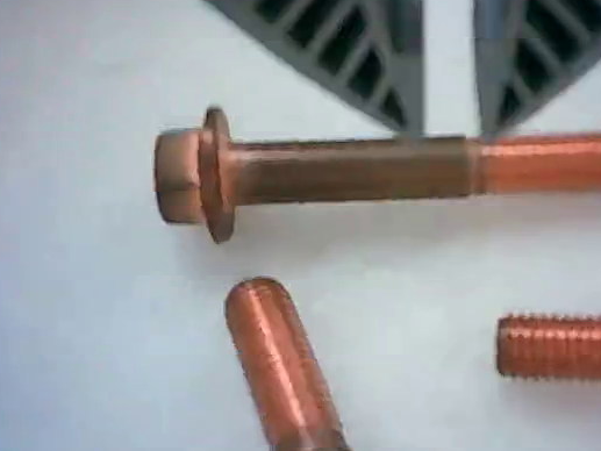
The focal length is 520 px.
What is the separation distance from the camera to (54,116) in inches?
7.10

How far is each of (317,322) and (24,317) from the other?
0.12 meters

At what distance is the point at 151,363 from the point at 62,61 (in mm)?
122

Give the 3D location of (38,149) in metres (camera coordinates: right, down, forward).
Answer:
(-0.091, -0.027, 0.185)

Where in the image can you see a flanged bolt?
[393, 170]

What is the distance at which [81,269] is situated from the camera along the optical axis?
0.668 ft

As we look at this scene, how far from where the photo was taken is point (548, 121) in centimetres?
17.6

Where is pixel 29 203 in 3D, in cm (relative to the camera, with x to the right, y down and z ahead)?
(-9.9, -0.8, 19.3)

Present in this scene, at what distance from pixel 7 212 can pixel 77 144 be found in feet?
0.13

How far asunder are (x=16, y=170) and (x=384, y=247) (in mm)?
135

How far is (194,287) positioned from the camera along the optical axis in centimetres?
20.5

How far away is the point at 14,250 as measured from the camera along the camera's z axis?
20.1 cm

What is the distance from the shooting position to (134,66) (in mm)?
174

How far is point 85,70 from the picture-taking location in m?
0.17

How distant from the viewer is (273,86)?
17.5cm
